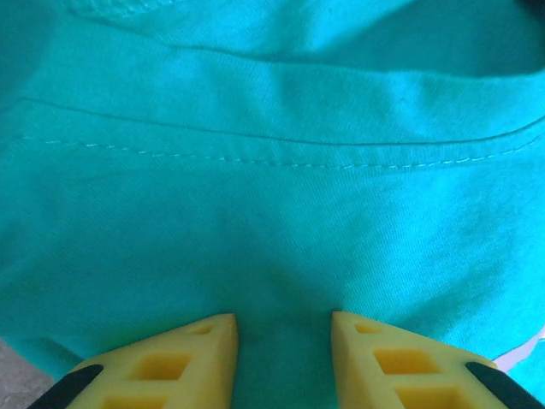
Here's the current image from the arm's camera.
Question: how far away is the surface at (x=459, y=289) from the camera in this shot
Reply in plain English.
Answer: The surface at (x=459, y=289) sits about 9.4 centimetres away.

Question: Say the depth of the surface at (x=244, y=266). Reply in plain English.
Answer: The camera is 8.4 centimetres from the surface at (x=244, y=266).

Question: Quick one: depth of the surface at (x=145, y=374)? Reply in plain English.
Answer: 6.8 centimetres, roughly.

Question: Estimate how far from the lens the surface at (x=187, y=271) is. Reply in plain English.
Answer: Somewhere near 8.0 centimetres.

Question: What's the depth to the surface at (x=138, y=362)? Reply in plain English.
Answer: 6.7 centimetres, roughly.

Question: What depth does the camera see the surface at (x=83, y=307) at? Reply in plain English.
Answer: Close to 7.3 centimetres.

